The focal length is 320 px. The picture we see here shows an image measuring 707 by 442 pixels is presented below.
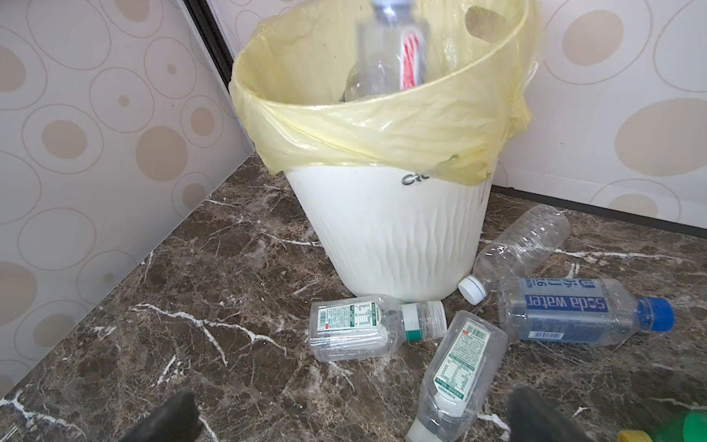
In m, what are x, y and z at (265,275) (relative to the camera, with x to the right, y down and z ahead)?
(-0.144, 0.083, 0.522)

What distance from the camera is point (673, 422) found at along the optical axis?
0.30 metres

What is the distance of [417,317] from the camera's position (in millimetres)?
381

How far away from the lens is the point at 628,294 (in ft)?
1.10

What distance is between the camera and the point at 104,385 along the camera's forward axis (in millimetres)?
457

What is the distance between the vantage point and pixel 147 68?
0.60m

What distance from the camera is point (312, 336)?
1.219 ft

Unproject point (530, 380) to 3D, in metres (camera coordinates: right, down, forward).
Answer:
(0.194, 0.164, 0.351)

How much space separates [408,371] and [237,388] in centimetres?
22.0

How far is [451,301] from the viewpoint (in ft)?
1.41

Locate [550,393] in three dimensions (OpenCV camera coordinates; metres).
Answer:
(0.209, 0.172, 0.339)

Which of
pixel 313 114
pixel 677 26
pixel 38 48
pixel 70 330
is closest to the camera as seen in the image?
pixel 313 114

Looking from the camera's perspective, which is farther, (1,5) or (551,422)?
(1,5)

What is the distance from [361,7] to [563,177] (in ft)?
1.26

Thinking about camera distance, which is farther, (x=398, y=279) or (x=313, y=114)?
(x=398, y=279)

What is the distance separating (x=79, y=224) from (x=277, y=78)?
0.47 metres

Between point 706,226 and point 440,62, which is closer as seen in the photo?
point 440,62

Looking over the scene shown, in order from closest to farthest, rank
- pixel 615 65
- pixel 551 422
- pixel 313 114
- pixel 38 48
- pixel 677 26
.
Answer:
pixel 551 422
pixel 313 114
pixel 677 26
pixel 615 65
pixel 38 48

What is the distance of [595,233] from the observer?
0.45m

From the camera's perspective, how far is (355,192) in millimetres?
269

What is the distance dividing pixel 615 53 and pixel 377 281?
0.37 m

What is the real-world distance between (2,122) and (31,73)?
78 millimetres

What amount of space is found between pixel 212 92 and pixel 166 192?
231mm
